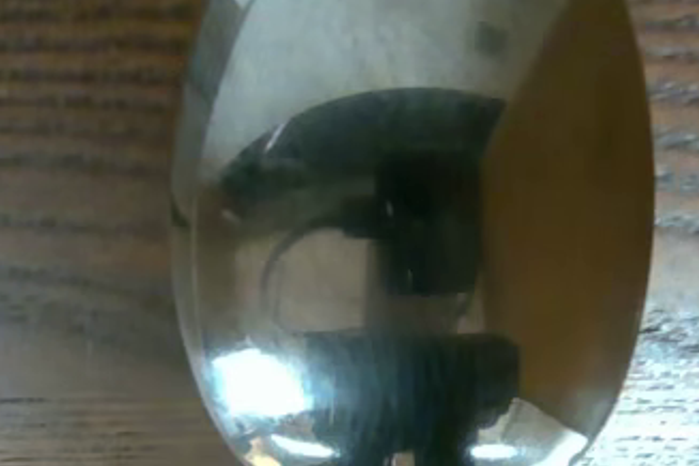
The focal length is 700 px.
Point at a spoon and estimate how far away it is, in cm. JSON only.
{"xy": [413, 163], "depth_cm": 6.9}
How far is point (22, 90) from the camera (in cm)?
6.7
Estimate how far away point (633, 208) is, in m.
0.072
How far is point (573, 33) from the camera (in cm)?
6.5
